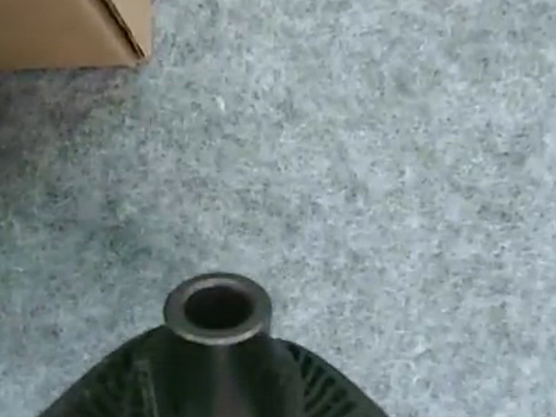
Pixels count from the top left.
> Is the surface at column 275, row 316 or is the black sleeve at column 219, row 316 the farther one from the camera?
The surface at column 275, row 316 is further.
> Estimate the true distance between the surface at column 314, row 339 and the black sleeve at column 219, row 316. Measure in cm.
About 4.0 cm, straight-line.
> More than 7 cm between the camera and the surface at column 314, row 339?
Yes.
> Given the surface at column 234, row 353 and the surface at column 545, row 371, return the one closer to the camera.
The surface at column 234, row 353 is closer to the camera.
